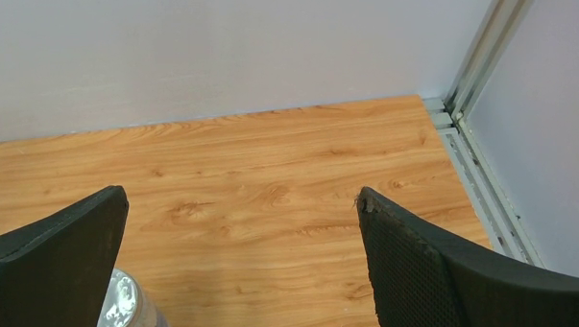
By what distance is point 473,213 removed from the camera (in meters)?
0.535

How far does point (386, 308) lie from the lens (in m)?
0.120

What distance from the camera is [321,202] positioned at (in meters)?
0.536

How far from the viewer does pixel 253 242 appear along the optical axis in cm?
50.2

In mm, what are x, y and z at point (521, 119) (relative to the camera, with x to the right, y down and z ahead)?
(295, -57, 548)

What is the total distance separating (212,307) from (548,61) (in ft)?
1.545

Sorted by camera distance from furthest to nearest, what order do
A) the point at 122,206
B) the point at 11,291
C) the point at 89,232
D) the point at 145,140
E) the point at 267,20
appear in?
the point at 145,140
the point at 267,20
the point at 122,206
the point at 89,232
the point at 11,291

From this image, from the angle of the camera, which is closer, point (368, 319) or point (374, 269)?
point (374, 269)

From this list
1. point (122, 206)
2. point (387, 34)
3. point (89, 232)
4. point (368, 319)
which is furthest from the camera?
point (387, 34)

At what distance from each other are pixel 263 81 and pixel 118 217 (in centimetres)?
45.0

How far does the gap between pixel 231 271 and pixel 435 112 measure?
398mm

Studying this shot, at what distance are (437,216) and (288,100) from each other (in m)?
0.255

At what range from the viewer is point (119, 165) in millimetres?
556

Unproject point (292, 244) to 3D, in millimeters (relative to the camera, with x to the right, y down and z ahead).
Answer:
(2, 96, 503)

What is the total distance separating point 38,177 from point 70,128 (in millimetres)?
83

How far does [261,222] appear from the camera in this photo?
517mm

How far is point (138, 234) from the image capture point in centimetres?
50.1

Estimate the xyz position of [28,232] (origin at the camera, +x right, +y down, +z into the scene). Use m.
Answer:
(-0.064, 0.017, 0.096)

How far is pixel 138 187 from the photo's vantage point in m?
0.538

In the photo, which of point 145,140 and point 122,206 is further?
point 145,140

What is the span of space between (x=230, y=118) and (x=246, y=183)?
116 mm

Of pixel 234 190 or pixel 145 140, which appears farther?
pixel 145 140

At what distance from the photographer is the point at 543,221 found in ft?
1.775
